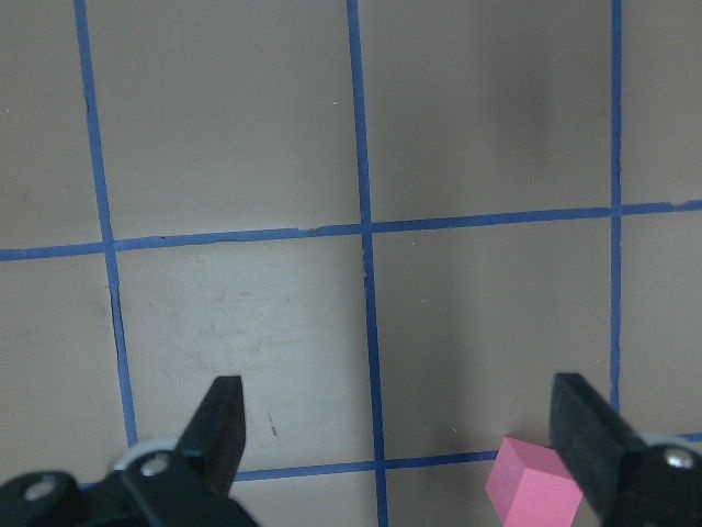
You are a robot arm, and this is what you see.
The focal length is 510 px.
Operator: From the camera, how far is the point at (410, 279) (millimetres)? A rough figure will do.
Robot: The point at (410, 279) sits 489 mm from the camera.
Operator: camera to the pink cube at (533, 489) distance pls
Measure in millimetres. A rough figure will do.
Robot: The estimated depth of the pink cube at (533, 489) from the camera is 453 mm.
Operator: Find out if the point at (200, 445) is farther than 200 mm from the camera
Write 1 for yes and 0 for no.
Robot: 0
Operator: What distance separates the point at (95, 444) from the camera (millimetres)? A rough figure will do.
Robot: By my estimate, the point at (95, 444) is 496 mm from the camera.
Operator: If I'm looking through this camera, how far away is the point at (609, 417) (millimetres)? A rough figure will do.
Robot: From where the picture was taken, the point at (609, 417) is about 116 mm away.
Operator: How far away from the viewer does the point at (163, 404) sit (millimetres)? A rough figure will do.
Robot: The distance between the lens and the point at (163, 404) is 494 mm.
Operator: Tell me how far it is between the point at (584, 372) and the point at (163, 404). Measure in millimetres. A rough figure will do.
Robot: Measured point to point, the point at (584, 372) and the point at (163, 404) are 413 mm apart.
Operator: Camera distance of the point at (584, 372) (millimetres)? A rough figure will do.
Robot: Relative to the camera, the point at (584, 372) sits at a depth of 509 mm.
